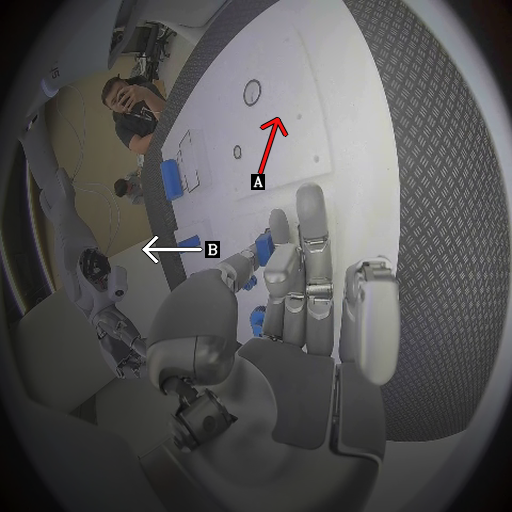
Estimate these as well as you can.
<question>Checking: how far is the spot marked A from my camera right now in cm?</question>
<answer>Roughly 10.2cm</answer>
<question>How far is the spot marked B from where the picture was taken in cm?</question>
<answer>Roughly 94.7cm</answer>
